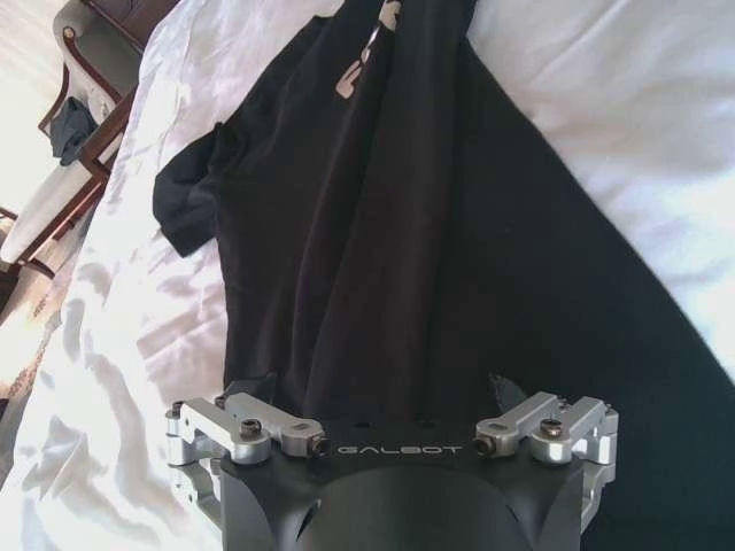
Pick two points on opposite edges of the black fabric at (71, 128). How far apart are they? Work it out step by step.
True size ~ 41.4 cm
Opposite edges: (54, 155), (86, 105)
Size in the image = sqrt((86 - 54)**2 + (155 - 105)**2) = 59 px
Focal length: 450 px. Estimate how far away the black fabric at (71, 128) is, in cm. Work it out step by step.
Distance = focal length * true size / size in the image = 450 * 41.4 / 59 = 315.8 cm
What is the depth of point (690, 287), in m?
0.181
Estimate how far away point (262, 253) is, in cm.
38.7
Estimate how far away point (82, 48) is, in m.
2.545
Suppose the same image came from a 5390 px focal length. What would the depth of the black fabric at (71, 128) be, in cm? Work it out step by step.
Distance = focal length * true size / size in the image = 5390 * 41.4 / 59 = 3782.1 cm
